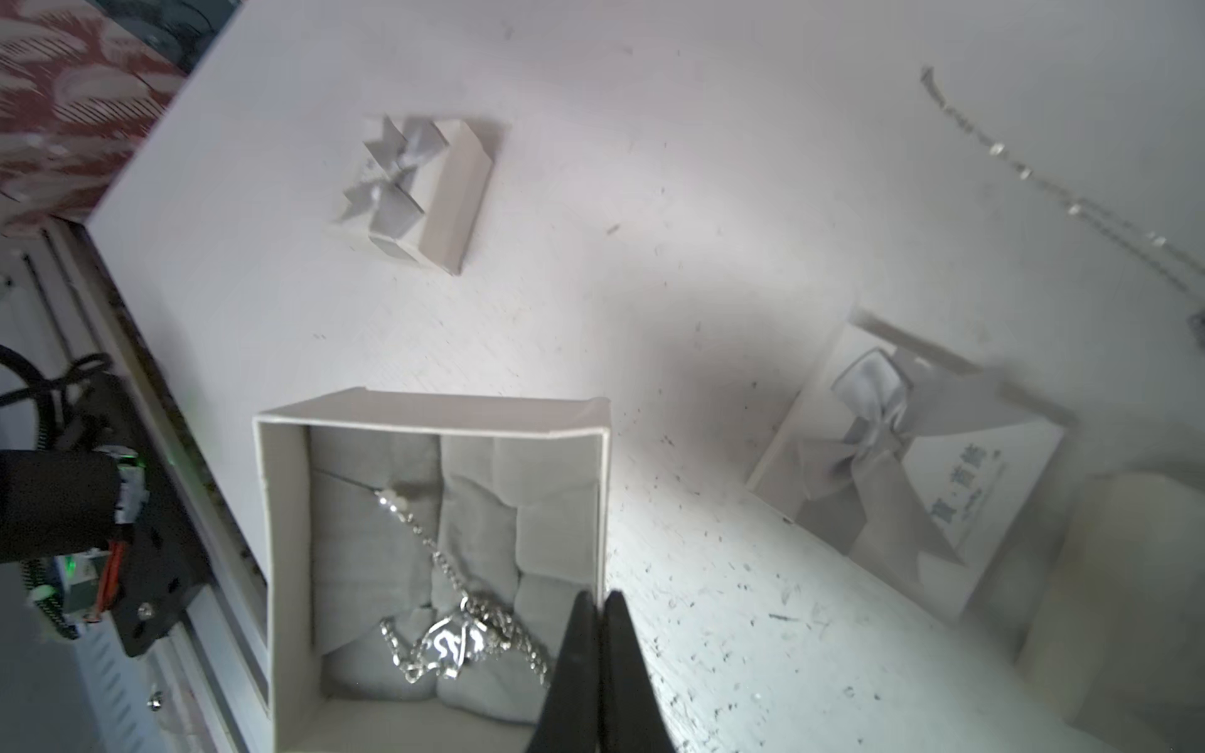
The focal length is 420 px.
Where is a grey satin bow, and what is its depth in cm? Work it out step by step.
Pixel: (383, 197)
Opposite edges: (374, 232), (411, 120)
Apparent size = √((411 − 374)² + (232 − 120)²) = 118 px
Physical size ≈ 6.3 cm
Depth = focal length × physical size ÷ apparent size = 420 × 6.3 ÷ 118 = 22.4 cm
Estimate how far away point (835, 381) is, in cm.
16.3
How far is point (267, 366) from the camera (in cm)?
29.1
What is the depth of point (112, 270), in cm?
37.1
